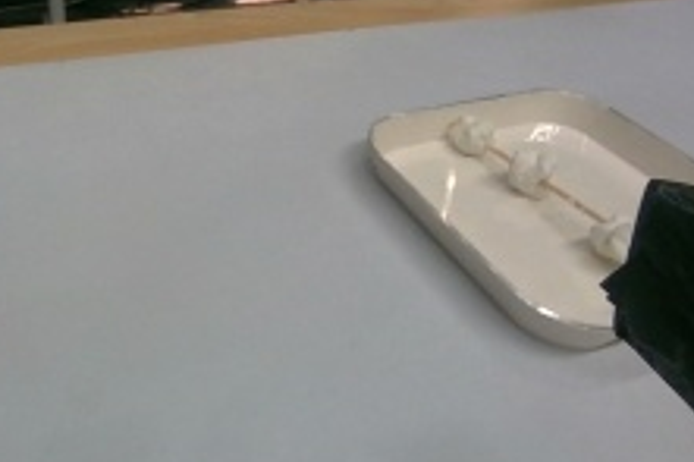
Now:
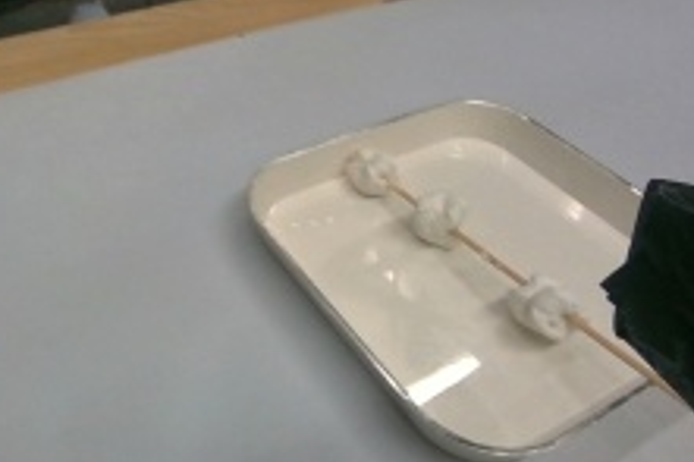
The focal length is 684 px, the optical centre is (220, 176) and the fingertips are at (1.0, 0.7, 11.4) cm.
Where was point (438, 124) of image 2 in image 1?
[528, 107]
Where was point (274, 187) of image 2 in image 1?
[391, 136]
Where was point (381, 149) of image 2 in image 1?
[481, 117]
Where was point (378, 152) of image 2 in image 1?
[479, 119]
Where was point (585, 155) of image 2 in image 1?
[659, 140]
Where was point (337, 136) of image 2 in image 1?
[442, 106]
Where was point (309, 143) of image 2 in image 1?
[419, 108]
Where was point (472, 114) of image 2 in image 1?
[559, 103]
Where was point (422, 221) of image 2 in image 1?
[517, 171]
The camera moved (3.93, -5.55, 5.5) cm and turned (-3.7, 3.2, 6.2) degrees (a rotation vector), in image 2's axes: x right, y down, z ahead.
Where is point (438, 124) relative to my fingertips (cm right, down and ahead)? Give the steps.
In image 1: (528, 107)
Lens distortion: small
With the camera's turn undone = (528, 107) rotated by (3.7, -3.2, -6.2) degrees = (475, 34)
Disparity in y = 34 − 124 = -90 px
Pixels from centre = 34 − 176 = -142 px
Depth = (focal length × move down − pixels from centre × move ahead) / disparity = (684 × (-5.55) − (-142) × 5.5) / (-90) = (-3796.2 − (-781)) / (-90) = -3015.2 / (-90) = 33.5 cm
Right of the camera = (x − centre x) × depth / focal length = (438 − 220) × 33.5 / 684 = 10.7 cm
Down from the camera = (y − centre y) × depth / focal length = (124 − 176) × 33.5 / 684 = -2.5 cm
Offset = (right, down, depth) − fingertips = (10.7, -2.5, 33.5) − (1.0, 0.7, 11.4) = (9.7, -3.2, 22.1) cm
If I closed now, would that point be between the fingertips? no
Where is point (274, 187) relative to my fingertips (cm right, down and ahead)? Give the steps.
In image 1: (391, 136)
Lens distortion: small
With the camera's turn undone = (391, 136) rotated by (3.7, -3.2, -6.2) degrees = (344, 76)
Disparity in y = 76 − 187 = -111 px
Pixels from centre = 76 − 176 = -100 px
Depth = (focal length × move down − pixels from centre × move ahead) / disparity = (684 × (-5.55) − (-100) × 5.5) / (-111) = (-3796.2 − (-550)) / (-111) = -3246.2 / (-111) = 29.2 cm
Right of the camera = (x − centre x) × depth / focal length = (274 − 220) × 29.2 / 684 = 2.3 cm
Down from the camera = (y − centre y) × depth / focal length = (187 − 176) × 29.2 / 684 = 0.5 cm
Offset = (right, down, depth) − fingertips = (2.3, 0.5, 29.2) − (1.0, 0.7, 11.4) = (1.3, -0.2, 17.8) cm
If I closed now, would that point be between the fingertips? no
